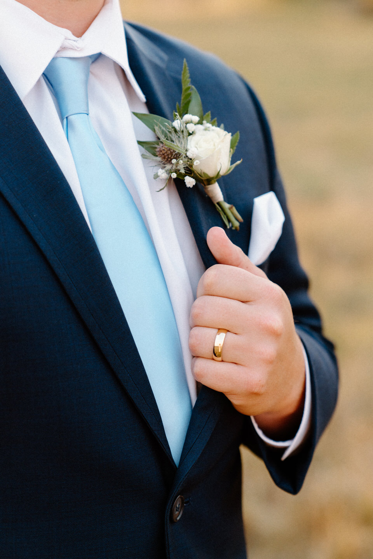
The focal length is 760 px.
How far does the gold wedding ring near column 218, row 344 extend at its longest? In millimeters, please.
20
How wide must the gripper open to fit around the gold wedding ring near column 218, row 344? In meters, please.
0.005
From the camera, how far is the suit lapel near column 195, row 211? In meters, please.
0.497
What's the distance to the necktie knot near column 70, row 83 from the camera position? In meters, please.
0.462
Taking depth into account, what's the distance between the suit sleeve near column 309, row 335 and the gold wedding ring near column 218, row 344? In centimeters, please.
15.0
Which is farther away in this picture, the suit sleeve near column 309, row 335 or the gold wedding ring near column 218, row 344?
suit sleeve
